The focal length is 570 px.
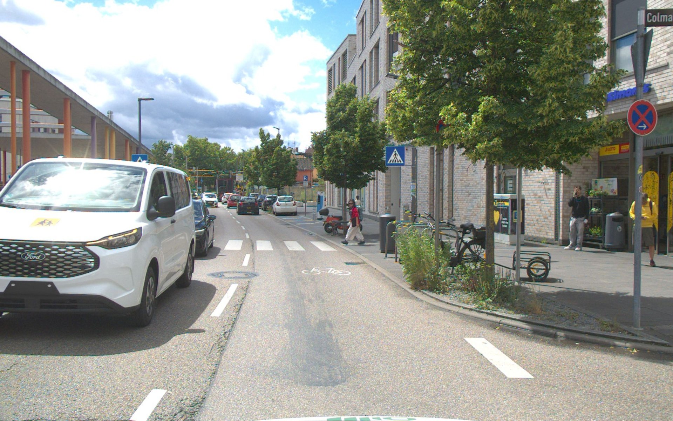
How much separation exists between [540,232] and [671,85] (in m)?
6.82

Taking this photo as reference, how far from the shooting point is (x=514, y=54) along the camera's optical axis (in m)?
7.88

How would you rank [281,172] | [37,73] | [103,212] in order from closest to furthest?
[103,212]
[37,73]
[281,172]

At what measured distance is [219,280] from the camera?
10599mm

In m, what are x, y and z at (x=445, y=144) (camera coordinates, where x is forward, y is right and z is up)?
(9.55, 1.74, 1.00)

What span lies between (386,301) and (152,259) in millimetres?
3716

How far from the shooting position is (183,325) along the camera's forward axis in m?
6.81

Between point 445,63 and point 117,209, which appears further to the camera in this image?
point 445,63

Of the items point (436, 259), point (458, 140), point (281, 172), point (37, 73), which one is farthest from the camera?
point (281, 172)

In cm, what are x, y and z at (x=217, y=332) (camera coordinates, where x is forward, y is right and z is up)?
(664, -146, -139)

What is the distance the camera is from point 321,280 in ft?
35.9

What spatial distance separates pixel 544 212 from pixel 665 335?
12896mm

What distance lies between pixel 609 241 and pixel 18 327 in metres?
14.9

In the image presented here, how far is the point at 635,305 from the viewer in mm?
8053

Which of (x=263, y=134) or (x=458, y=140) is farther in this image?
(x=263, y=134)

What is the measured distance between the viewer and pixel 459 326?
7140 millimetres

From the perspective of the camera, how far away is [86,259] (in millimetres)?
5859

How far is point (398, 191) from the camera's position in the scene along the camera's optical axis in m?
32.4

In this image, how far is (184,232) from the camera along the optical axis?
28.6 ft

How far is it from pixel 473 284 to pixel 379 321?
253 centimetres

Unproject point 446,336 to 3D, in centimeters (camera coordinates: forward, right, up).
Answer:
(662, 122, -144)

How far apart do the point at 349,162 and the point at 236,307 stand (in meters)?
15.6

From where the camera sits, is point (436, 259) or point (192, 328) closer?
point (192, 328)
